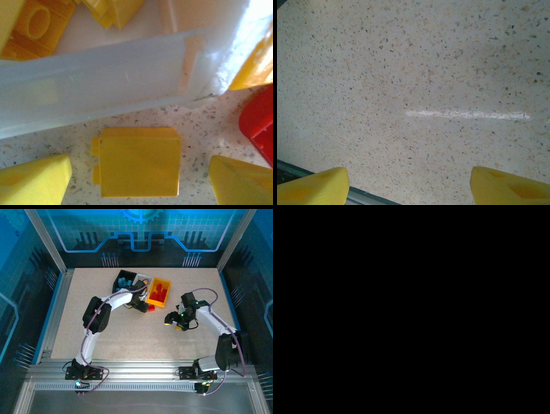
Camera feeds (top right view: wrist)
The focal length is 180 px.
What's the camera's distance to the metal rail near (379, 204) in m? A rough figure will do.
0.31 meters
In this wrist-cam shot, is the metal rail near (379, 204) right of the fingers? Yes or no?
No
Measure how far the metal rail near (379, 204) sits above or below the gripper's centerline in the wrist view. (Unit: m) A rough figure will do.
Down 0.21 meters
